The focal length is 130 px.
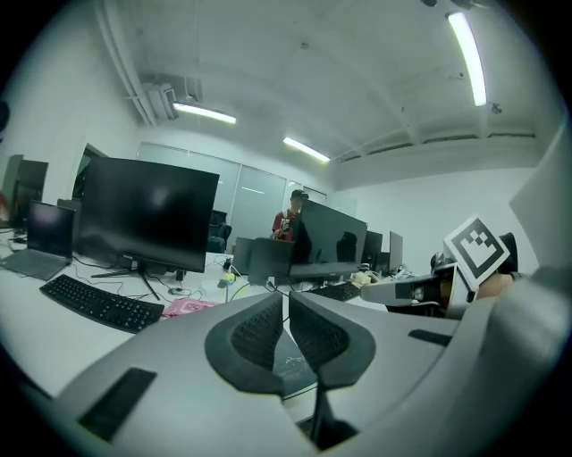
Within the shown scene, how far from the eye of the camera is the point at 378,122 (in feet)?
7.787

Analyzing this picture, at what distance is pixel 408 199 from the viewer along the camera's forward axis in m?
2.536

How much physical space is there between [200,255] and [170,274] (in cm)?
30.1

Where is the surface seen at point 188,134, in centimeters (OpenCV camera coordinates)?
(-237.8, -224.1, 251.1)

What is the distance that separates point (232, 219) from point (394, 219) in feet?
12.949

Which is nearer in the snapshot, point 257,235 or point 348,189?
point 257,235

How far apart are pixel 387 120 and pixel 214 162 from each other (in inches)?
166.89

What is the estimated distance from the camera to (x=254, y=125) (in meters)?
3.290

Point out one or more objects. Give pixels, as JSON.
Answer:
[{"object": "person", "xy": [288, 223]}]

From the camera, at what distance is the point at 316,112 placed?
260.8 cm

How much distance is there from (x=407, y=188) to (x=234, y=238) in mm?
4417

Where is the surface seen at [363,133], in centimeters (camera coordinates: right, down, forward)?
(207.2, -246.4, 290.2)

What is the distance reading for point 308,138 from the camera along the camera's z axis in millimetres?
3662

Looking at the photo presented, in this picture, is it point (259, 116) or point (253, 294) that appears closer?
point (253, 294)

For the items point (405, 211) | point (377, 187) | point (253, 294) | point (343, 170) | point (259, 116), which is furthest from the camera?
point (343, 170)

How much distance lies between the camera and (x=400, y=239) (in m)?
1.449

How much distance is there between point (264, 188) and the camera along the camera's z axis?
3.513 metres

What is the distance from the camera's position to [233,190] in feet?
10.276
